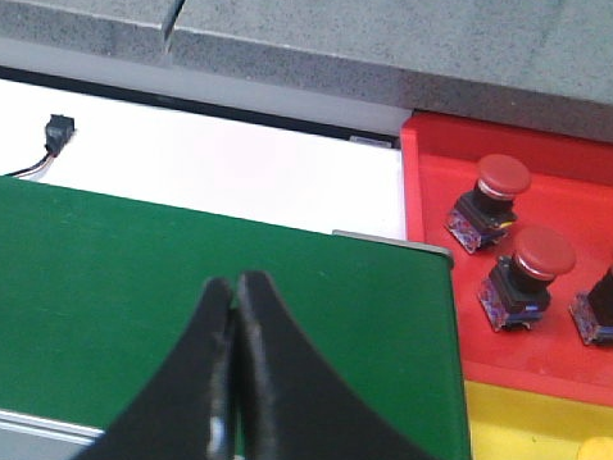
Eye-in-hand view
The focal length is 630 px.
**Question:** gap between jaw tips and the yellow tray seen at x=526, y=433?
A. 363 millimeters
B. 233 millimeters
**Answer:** A

